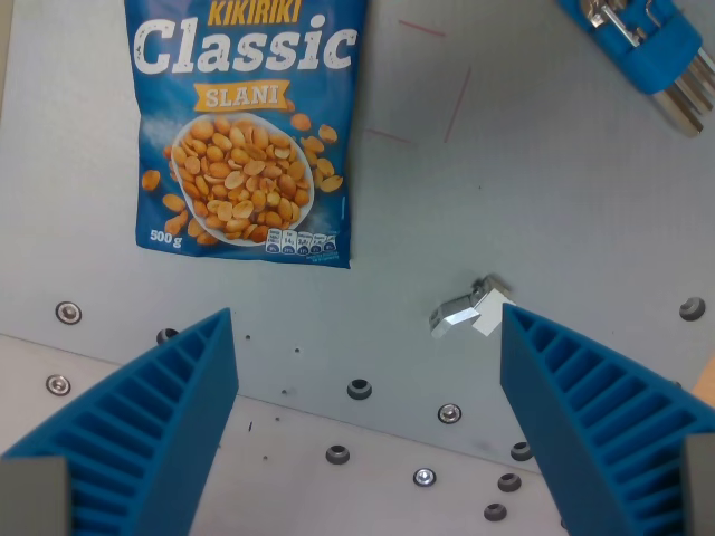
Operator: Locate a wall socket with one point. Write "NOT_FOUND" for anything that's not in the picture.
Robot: NOT_FOUND
Operator: Give the pixel coordinates of the grey metal table. Write "NOT_FOUND" for anything that's not in the picture.
Robot: (536, 223)
Operator: need distance the point at (566, 98) to the point at (317, 279)
Roughly is fine. Say it as you would aloud.
Robot: two hundred thirty-six millimetres
